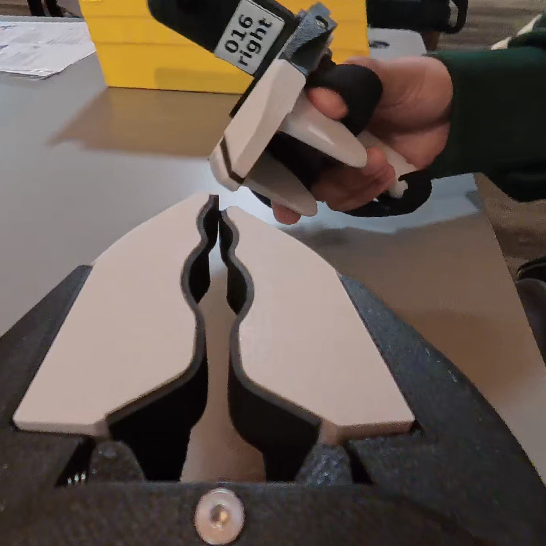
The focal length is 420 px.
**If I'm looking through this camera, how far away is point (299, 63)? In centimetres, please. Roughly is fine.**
17 centimetres

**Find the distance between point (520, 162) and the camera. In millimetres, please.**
288 millimetres

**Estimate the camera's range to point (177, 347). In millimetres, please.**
77 millimetres

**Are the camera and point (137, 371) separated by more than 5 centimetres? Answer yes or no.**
yes

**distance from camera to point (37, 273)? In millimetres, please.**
243 millimetres

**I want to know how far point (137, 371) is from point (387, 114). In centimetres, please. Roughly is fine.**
21 centimetres

